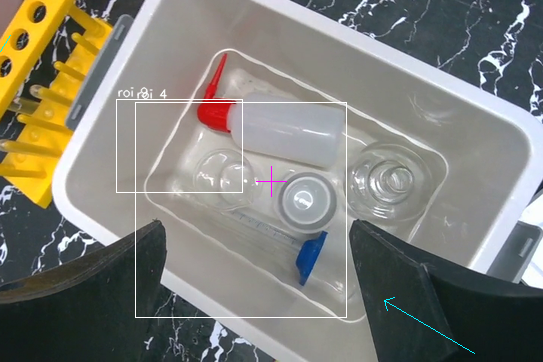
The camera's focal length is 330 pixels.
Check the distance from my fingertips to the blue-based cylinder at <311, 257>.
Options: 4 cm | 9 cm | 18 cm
18 cm
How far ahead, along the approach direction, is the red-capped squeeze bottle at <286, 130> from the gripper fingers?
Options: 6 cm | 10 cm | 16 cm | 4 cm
16 cm
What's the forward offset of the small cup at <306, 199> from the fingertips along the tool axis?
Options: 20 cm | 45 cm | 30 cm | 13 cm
13 cm
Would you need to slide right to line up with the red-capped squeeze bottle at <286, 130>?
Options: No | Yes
Yes
